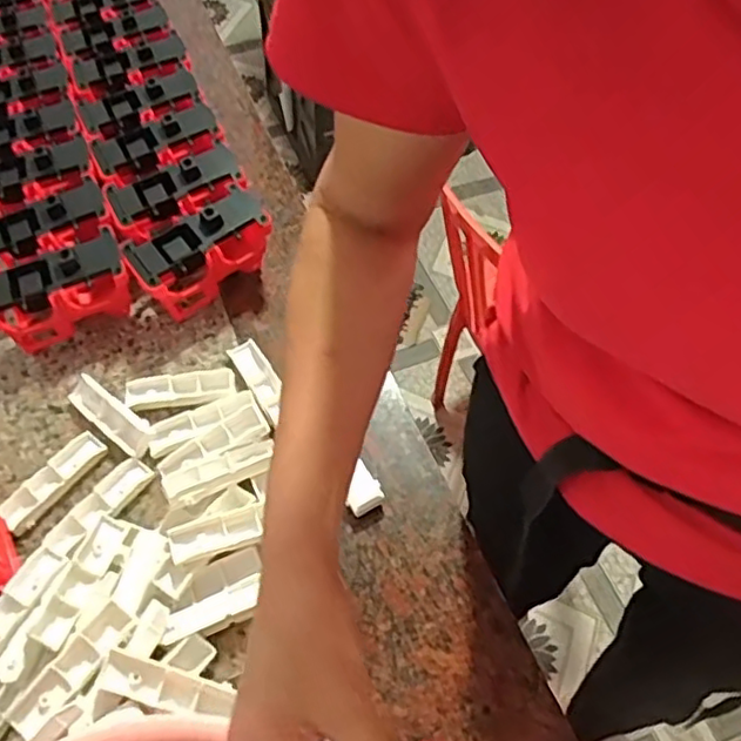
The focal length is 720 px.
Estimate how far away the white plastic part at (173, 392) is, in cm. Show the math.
Edges: (124, 397), (236, 383)
Physical size ≈ 11.7 cm
Size in pixels = √((236 − 124)² + (397 − 383)²) = 113 px
Distance = focal length × physical size ÷ size in pixels = 720 × 11.7 ÷ 113 = 74.5 cm
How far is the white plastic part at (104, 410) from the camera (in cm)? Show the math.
Edges: (73, 387), (148, 448)
Physical size ≈ 9.9 cm
Size in pixels = √((148 − 73)² + (448 − 387)²) = 97 px
Distance = focal length × physical size ÷ size in pixels = 720 × 9.9 ÷ 97 = 73.5 cm
